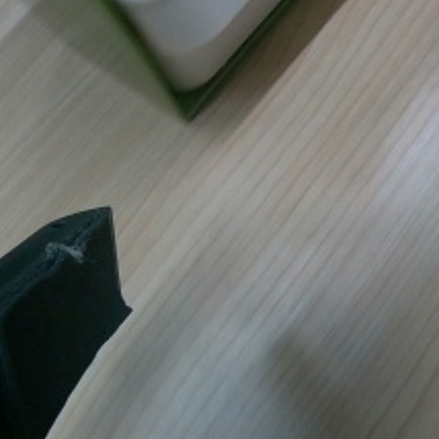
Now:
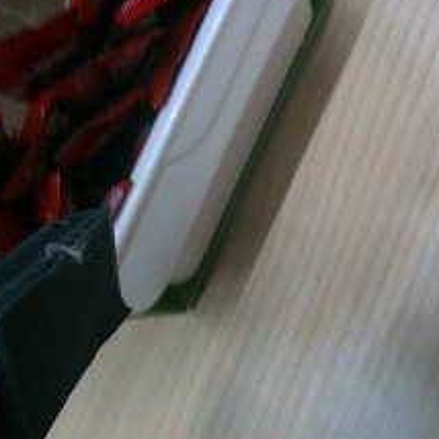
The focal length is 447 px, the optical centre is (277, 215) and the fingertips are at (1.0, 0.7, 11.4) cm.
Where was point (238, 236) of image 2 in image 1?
[257, 63]
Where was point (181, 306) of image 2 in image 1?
[184, 110]
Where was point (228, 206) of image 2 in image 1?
[255, 30]
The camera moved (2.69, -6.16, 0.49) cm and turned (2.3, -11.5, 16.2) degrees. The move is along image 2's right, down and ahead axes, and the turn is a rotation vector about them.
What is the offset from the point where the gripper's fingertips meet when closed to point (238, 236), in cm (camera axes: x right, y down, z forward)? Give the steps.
Match in image 1: (257, 63)
Lens distortion: small
With the camera's turn undone = (257, 63) rotated by (-2.3, 11.5, -16.2) degrees = (307, 81)
Shift in y = 81 − 236 = -155 px
Pixels from centre = 81 − 215 = -134 px
Depth = (focal length × move down − pixels from centre × move ahead) / shift = (447 × (-6.16) − (-134) × 0.49) / (-155) = (-2753.52 − (-65.66)) / (-155) = -2687.86 / (-155) = 17.3 cm
Right of the camera = (x − centre x) × depth / focal length = (238 − 277) × 17.3 / 447 = -1.5 cm
Down from the camera = (y − centre y) × depth / focal length = (236 − 215) × 17.3 / 447 = 0.8 cm
Offset = (right, down, depth) − fingertips = (-1.5, 0.8, 17.3) − (1.0, 0.7, 11.4) = (-2.5, 0.1, 5.9) cm
Would closing now pinch that exact spot? no
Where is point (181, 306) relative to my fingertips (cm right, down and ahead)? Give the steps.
Match in image 1: (184, 110)
Lens distortion: small
With the camera's turn undone = (184, 110) rotated by (-2.3, 11.5, -16.2) degrees = (252, 148)
Shift in y = 148 − 306 = -158 px
Pixels from centre = 148 − 215 = -67 px
Depth = (focal length × move down − pixels from centre × move ahead) / shift = (447 × (-6.16) − (-67) × 0.49) / (-158) = (-2753.52 − (-32.83)) / (-158) = -2720.69 / (-158) = 17.2 cm
Right of the camera = (x − centre x) × depth / focal length = (181 − 277) × 17.2 / 447 = -3.7 cm
Down from the camera = (y − centre y) × depth / focal length = (306 − 215) × 17.2 / 447 = 3.5 cm
Offset = (right, down, depth) − fingertips = (-3.7, 3.5, 17.2) − (1.0, 0.7, 11.4) = (-4.7, 2.8, 5.8) cm
Would closing now pinch that exact spot? no
